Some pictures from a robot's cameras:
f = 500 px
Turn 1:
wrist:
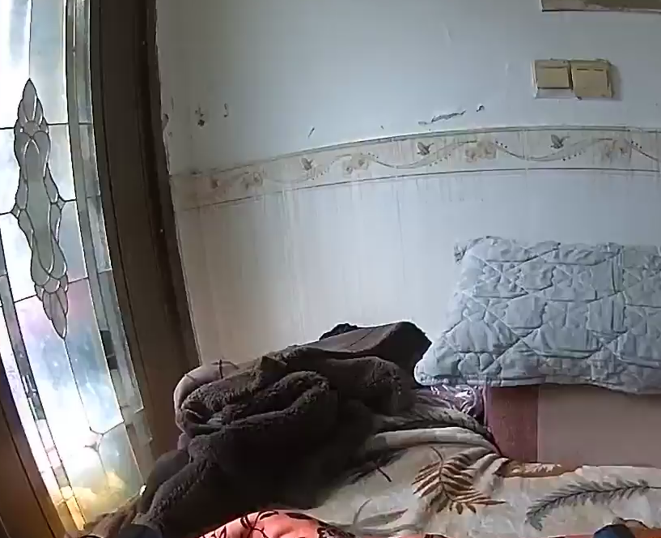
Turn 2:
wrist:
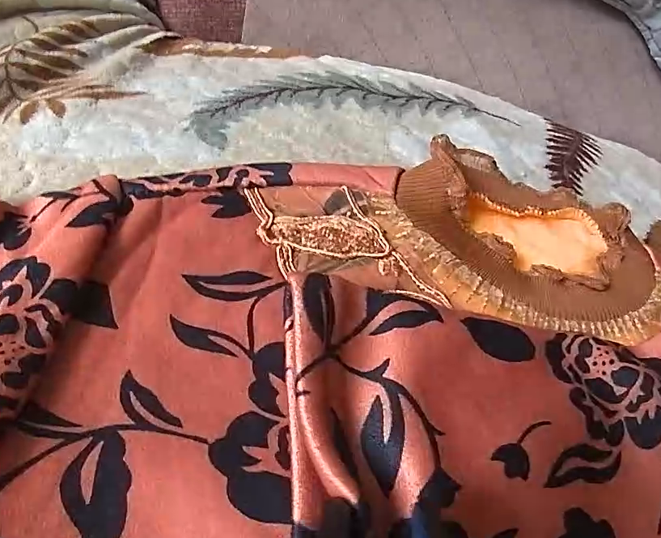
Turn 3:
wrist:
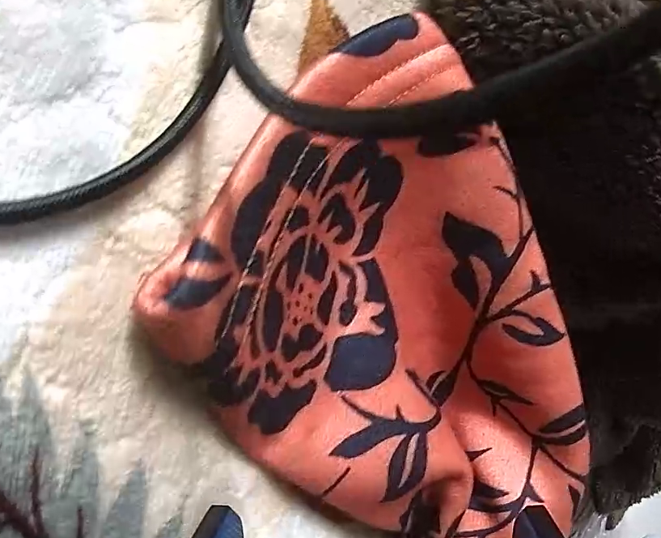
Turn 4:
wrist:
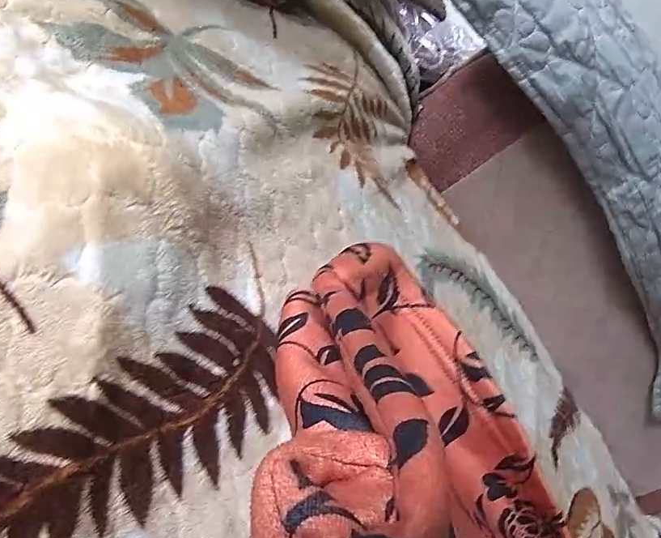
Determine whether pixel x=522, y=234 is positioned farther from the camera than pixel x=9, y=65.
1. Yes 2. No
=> 1. Yes
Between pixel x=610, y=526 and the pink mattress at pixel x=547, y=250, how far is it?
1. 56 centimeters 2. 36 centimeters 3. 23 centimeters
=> 2. 36 centimeters
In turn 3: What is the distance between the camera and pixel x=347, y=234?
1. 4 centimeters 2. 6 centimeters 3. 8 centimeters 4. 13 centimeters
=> 4. 13 centimeters
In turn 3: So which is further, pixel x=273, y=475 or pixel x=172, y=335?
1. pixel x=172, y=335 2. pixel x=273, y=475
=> 2. pixel x=273, y=475
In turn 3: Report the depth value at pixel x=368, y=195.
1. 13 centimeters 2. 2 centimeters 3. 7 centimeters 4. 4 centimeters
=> 1. 13 centimeters
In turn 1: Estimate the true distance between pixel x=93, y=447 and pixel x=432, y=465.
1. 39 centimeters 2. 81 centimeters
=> 2. 81 centimeters
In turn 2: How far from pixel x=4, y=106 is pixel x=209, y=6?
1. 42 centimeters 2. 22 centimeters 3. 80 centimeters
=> 2. 22 centimeters
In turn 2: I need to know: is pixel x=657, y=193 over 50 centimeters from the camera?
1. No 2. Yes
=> 1. No
